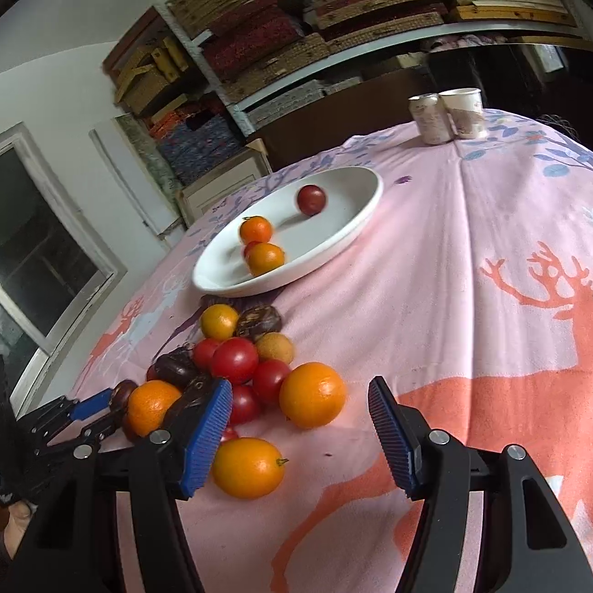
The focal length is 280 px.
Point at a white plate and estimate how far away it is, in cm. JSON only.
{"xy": [363, 188], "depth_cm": 31.4}
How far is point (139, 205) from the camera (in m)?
1.340
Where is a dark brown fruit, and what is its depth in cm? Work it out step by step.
Pixel: (259, 319)
Edge pixels: (234, 332), (278, 313)
Apparent span = √((278 - 234)² + (332 - 313)²) = 48 px
Physical span ≈ 4.1 cm
Distance = focal length · physical span / apparent span = 280 · 4.1 / 48 = 23.9 cm
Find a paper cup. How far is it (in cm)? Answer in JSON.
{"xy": [462, 103], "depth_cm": 29.7}
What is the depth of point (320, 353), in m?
0.194
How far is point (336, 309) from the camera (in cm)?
21.9
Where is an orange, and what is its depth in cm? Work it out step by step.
Pixel: (313, 392)
Edge pixels: (288, 418), (336, 371)
Apparent span = √((336 - 288)² + (418 - 371)²) = 67 px
Physical span ≈ 3.6 cm
Distance = focal length · physical span / apparent span = 280 · 3.6 / 67 = 15.0 cm
